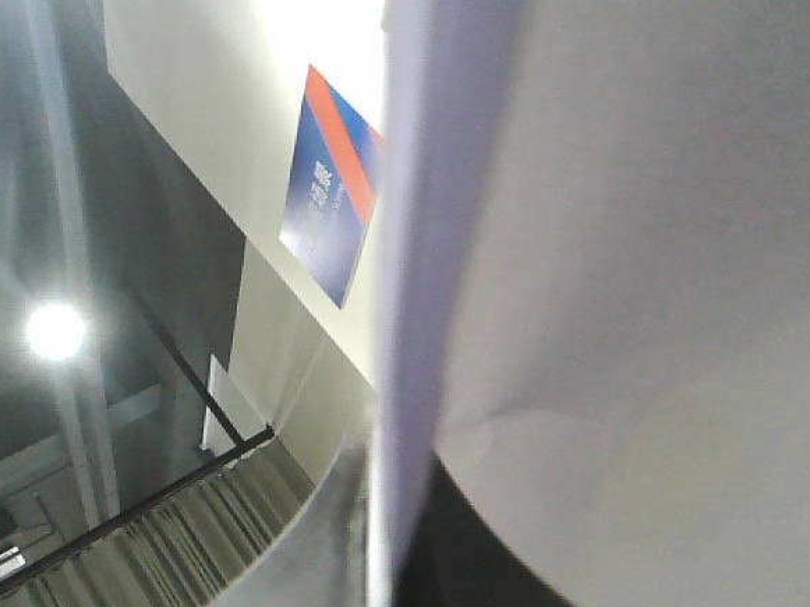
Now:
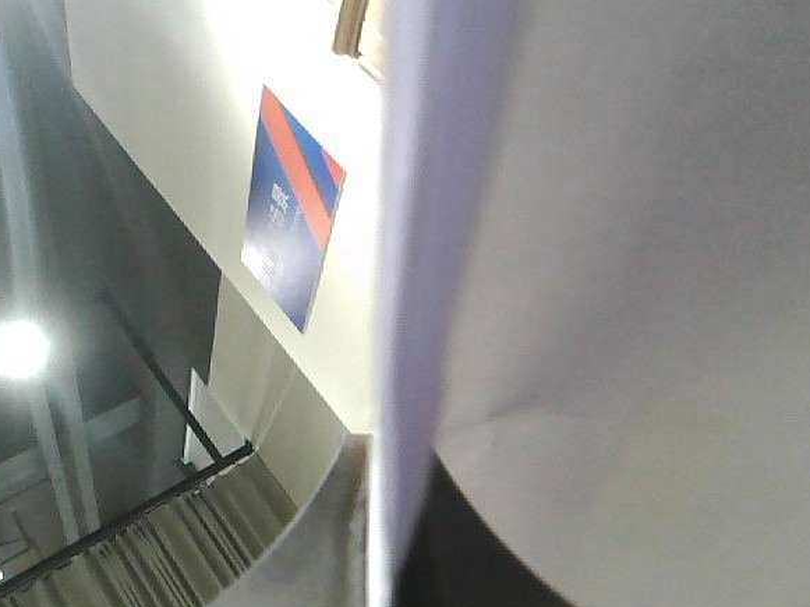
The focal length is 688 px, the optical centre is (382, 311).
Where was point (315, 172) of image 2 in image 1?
[360, 149]
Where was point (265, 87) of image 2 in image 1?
[311, 66]
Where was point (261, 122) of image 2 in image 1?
[305, 101]
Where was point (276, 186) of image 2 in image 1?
[319, 164]
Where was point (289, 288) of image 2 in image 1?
[328, 264]
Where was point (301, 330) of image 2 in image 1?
[340, 305]
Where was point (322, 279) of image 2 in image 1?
[364, 254]
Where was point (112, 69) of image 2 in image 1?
[150, 53]
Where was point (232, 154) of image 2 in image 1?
[273, 134]
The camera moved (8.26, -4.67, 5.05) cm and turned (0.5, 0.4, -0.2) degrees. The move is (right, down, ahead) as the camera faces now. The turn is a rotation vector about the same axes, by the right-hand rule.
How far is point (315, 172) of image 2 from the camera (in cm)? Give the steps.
Match in image 1: (360, 149)
Lens distortion: small
Corrected for the turn = (360, 149) rotated by (-0.5, -0.4, 0.2) degrees = (356, 155)
Shift in x = 356 - 315 = 41 px
Pixels from centre = 356 - 382 = -26 px
Depth = (focal length × move right - pixels from centre × move ahead) / shift = (688 × 8.26 - (-26) × 5.05) / 41 = (5682.88 - (-131.3)) / 41 = 5814.18 / 41 = 141.8 cm
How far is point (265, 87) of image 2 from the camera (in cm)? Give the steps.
Match in image 1: (311, 66)
Lens distortion: small
Corrected for the turn = (311, 66) rotated by (-0.5, -0.4, 0.2) degrees = (307, 72)
Shift in x = 307 - 265 = 42 px
Pixels from centre = 307 - 382 = -75 px
Depth = (focal length × move right - pixels from centre × move ahead) / shift = (688 × 8.26 - (-75) × 5.05) / 42 = (5682.88 - (-378.75)) / 42 = 6061.63 / 42 = 144.3 cm
